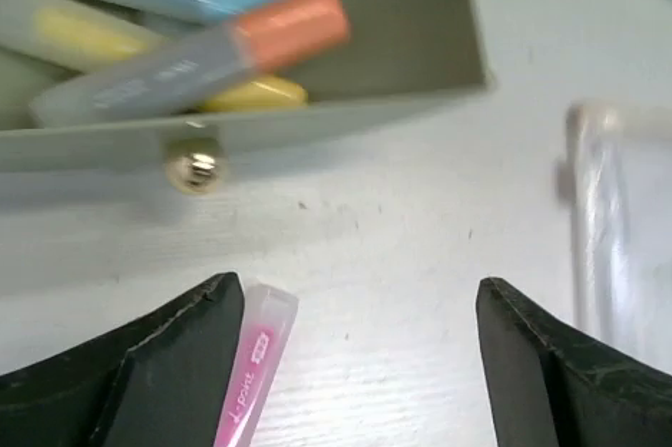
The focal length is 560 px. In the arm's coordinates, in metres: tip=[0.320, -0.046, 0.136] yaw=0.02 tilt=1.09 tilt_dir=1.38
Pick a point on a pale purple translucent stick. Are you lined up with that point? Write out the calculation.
Pale purple translucent stick: pixel (271, 307)
Going straight down, the gripper lands at: (270, 301)
Error right in the picture ≈ 0.001 m
Error up in the picture ≈ -0.002 m
Picture right, in the arm's axes = (cos(yaw), sin(yaw)) = (cos(0.02), sin(0.02)) = (1.000, 0.020)
Picture up, in the arm's axes = (-sin(yaw), cos(yaw)) = (-0.020, 1.000)
Move = error right × picture right + error up × picture up = 0.001 × (1.000, 0.020) + (-0.002) × (-0.020, 1.000) = (0.001, -0.002) m
Target = tip + move = (0.320, -0.046) + (0.001, -0.002) = (0.321, -0.048) m
Length of the move = √(0.001² + (-0.002)²) = 0.002 m
Lined up (within 0.02 m)? 0.002 < 0.02, so yes
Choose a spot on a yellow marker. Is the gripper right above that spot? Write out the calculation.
Yellow marker: pixel (33, 20)
Going straight down, the gripper lands at: (270, 301)
Error right in the picture ≈ -0.096 m
Error up in the picture ≈ 0.095 m
Picture right, in the arm's axes = (cos(yaw), sin(yaw)) = (cos(0.02), sin(0.02)) = (1.000, 0.020)
Picture up, in the arm's axes = (-sin(yaw), cos(yaw)) = (-0.020, 1.000)
Move = error right × picture right + error up × picture up = -0.096 × (1.000, 0.020) + 0.095 × (-0.020, 1.000) = (-0.098, 0.093) m
Target = tip + move = (0.320, -0.046) + (-0.098, 0.093) = (0.222, 0.047) m
Length of the move = √((-0.098)² + 0.093²) = 0.135 m
Lined up (within 0.02 m)? 0.135 ≥ 0.02, so no
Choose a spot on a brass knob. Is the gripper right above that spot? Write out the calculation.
Brass knob: pixel (195, 162)
Going straight down, the gripper lands at: (270, 301)
Error right in the picture ≈ -0.039 m
Error up in the picture ≈ 0.047 m
Picture right, in the arm's axes = (cos(yaw), sin(yaw)) = (cos(0.02), sin(0.02)) = (1.000, 0.020)
Picture up, in the arm's axes = (-sin(yaw), cos(yaw)) = (-0.020, 1.000)
Move = error right × picture right + error up × picture up = -0.039 × (1.000, 0.020) + 0.047 × (-0.020, 1.000) = (-0.040, 0.046) m
Target = tip + move = (0.320, -0.046) + (-0.040, 0.046) = (0.280, 0.000) m
Length of the move = √((-0.040)² + 0.046²) = 0.061 m
Lined up (within 0.02 m)? 0.061 ≥ 0.02, so no
